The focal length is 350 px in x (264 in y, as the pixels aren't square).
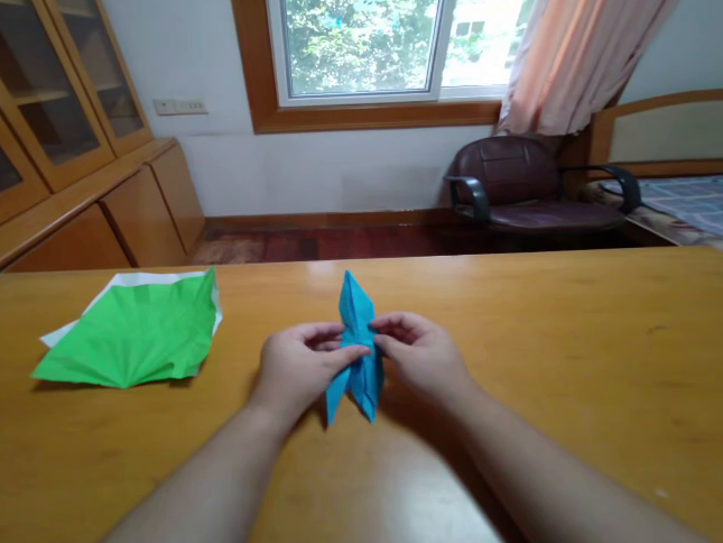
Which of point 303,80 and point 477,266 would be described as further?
point 303,80

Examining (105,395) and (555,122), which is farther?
(555,122)

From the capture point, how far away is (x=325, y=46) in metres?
3.967

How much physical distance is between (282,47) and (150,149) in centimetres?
80.1

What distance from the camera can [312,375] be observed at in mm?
356

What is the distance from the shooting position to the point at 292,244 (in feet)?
6.073

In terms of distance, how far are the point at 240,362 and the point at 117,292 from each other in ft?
0.890

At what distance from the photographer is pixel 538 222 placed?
1.413 metres

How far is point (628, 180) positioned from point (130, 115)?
211.5cm

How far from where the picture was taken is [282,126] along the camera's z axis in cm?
152.1

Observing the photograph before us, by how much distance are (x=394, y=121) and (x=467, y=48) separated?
8.009 meters

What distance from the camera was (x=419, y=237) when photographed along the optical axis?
1.918 m

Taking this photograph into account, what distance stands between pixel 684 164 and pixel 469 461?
2.305 metres

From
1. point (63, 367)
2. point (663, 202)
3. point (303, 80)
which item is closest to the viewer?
point (63, 367)

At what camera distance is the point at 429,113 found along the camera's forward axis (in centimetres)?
156.2

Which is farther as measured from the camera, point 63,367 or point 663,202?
point 663,202

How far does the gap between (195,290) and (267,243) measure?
134.9 centimetres

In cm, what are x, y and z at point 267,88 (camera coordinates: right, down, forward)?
(-40.6, -106.0, 132.9)

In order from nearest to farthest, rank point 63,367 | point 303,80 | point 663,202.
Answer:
1. point 63,367
2. point 663,202
3. point 303,80

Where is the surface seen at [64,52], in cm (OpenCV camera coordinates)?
(-89.9, -87.4, 79.6)

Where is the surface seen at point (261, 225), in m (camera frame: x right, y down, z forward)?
(-0.575, -0.344, 1.923)

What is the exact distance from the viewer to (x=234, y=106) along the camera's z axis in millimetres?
1397

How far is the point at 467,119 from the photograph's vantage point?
1649 mm
